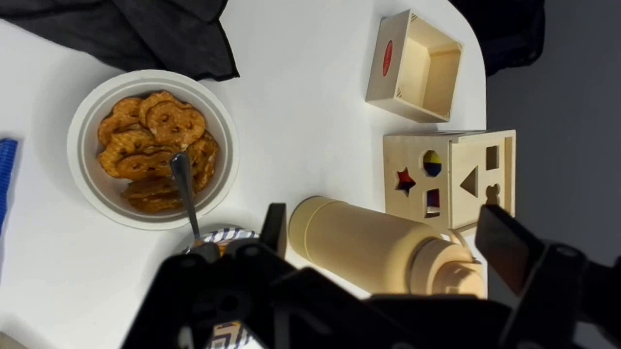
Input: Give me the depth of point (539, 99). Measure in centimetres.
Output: 154.4
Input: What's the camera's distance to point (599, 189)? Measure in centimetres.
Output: 137.4
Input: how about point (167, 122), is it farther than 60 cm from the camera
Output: no
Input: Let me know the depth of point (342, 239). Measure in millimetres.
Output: 403
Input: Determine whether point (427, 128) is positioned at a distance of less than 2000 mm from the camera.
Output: yes
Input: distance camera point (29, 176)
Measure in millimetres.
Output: 337
